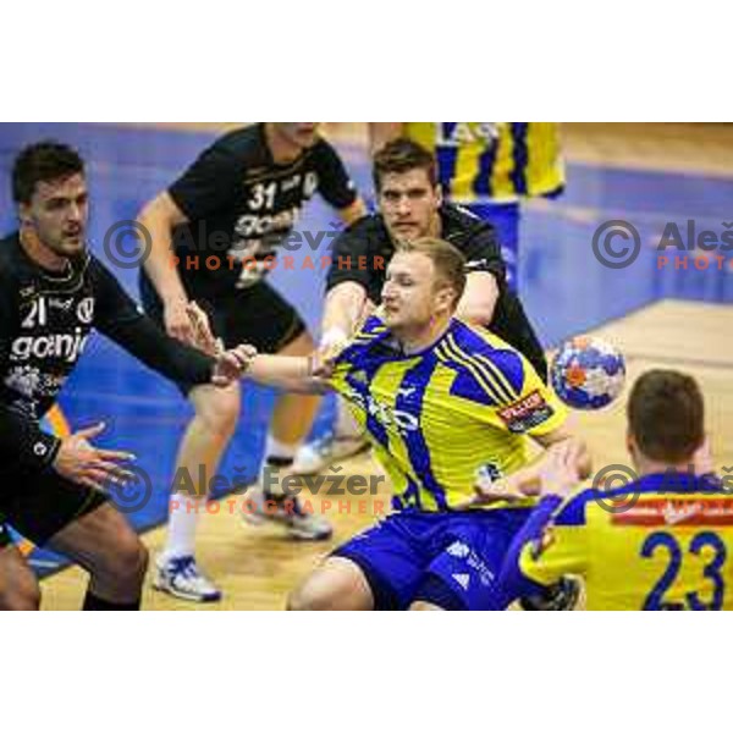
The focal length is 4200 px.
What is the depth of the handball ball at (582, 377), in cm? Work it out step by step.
Edge pixels: (548, 374), (626, 373)
True size ~ 25.0 cm
Size in pixels = sqrt((626 - 548)**2 + (374 - 373)**2) = 78 px
Depth = focal length * true size / size in pixels = 4200 * 25.0 / 78 = 1346.2 cm
